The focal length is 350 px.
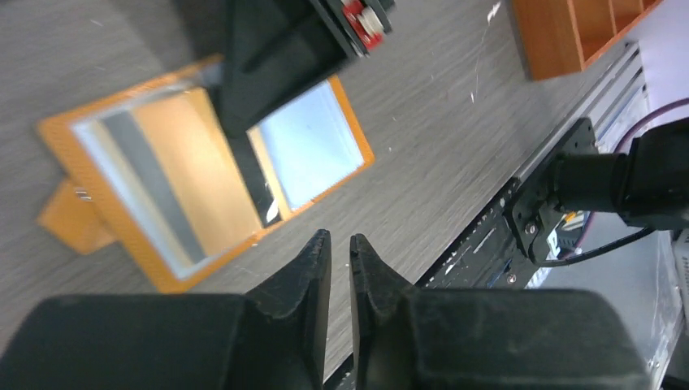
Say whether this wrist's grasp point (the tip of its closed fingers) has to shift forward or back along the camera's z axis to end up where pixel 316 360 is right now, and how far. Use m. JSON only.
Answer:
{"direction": "back", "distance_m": 0.069}

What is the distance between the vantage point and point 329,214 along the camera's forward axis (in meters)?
0.241

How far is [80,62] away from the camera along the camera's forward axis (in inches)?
6.39

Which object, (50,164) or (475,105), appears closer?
(50,164)

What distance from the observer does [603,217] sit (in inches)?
18.93

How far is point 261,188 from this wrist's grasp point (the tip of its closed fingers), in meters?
0.076

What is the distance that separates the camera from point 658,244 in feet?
1.979

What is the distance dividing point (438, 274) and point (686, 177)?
20.7 cm

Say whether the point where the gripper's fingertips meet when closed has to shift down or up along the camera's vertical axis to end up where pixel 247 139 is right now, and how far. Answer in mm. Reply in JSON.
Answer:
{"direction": "up", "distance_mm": 51}

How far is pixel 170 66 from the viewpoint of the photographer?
7.21 inches

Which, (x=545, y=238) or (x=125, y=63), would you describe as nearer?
(x=125, y=63)

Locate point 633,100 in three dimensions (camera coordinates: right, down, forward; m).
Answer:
(0.433, -0.145, 0.519)

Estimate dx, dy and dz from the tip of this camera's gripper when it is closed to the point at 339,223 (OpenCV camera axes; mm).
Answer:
(-1, 0, 96)

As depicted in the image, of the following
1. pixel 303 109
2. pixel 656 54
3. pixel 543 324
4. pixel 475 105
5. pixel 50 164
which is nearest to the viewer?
pixel 543 324

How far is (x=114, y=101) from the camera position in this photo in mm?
166

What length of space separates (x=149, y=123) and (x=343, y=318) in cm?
17.5

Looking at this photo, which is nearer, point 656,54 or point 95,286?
point 95,286

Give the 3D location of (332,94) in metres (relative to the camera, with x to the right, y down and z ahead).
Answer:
(-0.008, -0.068, 0.232)

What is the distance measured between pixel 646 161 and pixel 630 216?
51mm

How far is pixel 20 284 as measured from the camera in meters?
0.154

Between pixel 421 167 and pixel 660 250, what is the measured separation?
60.2 cm

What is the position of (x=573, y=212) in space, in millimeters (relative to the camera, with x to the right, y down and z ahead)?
(272, 18, 413)

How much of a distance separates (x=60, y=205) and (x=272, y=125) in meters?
0.110

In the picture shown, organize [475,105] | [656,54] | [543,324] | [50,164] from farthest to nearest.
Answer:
1. [656,54]
2. [475,105]
3. [50,164]
4. [543,324]

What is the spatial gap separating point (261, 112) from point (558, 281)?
16.12 inches

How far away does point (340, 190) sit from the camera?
0.246m

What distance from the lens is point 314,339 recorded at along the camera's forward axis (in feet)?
0.249
